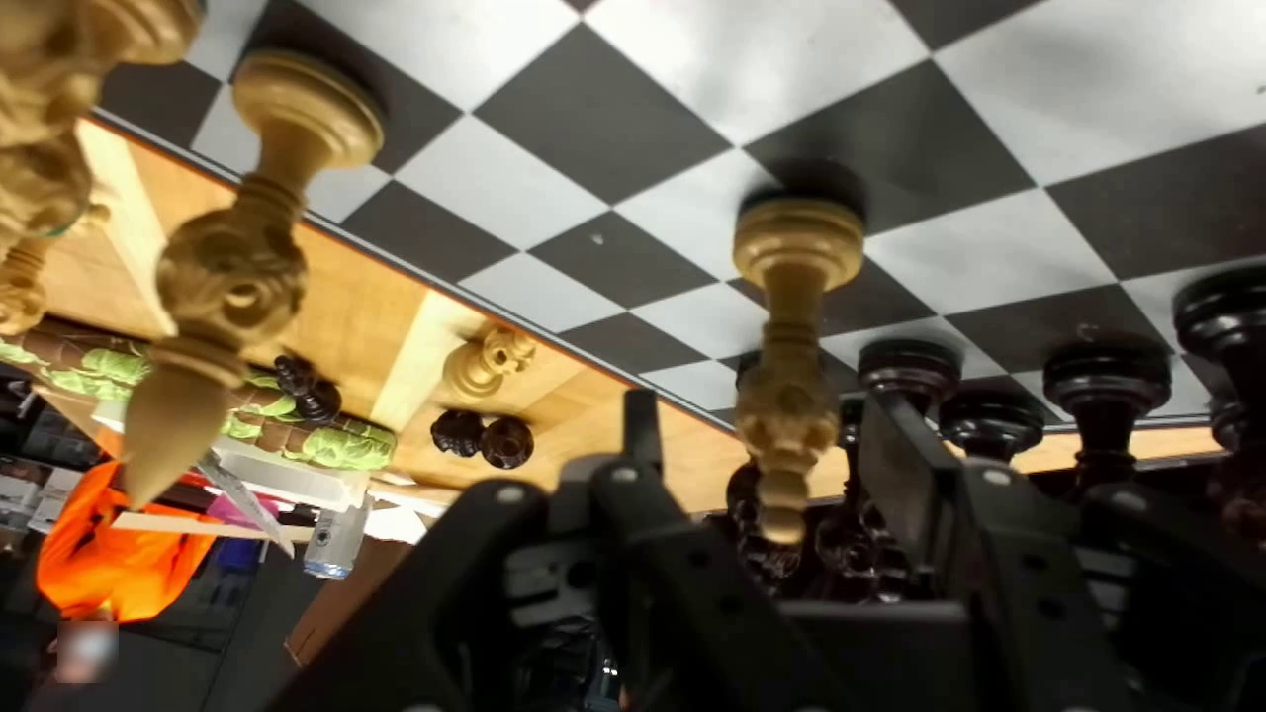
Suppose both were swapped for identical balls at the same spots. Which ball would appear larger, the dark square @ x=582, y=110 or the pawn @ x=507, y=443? the dark square
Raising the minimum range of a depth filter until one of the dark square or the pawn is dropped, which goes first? the dark square
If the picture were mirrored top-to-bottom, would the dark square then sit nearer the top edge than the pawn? no
